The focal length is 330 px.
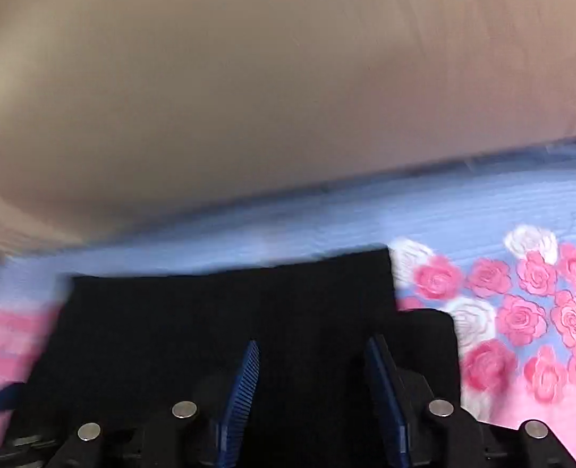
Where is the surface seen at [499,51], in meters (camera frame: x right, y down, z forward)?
(0.107, -0.099, 0.126)

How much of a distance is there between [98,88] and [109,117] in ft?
0.09

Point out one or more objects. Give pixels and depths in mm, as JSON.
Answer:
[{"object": "pants", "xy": [232, 307], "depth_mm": 192}]

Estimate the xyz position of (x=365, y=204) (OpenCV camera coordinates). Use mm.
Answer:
(56, -22, 236)

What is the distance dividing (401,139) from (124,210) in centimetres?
23.4

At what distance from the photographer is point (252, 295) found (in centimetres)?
19.3

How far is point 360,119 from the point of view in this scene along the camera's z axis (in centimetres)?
18.9

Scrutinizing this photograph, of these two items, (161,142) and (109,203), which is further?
(109,203)

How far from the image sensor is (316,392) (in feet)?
0.45

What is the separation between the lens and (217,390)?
0.272ft

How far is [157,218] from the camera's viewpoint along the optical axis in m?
0.29

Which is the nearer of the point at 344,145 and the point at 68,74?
the point at 68,74

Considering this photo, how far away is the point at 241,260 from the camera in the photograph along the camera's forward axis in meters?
0.25

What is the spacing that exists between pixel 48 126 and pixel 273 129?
0.16 metres

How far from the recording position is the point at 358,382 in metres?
0.14

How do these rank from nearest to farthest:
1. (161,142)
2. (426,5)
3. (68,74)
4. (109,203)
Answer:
(426,5) < (68,74) < (161,142) < (109,203)

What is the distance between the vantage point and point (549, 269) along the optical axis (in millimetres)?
149

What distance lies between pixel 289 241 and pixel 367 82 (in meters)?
0.13
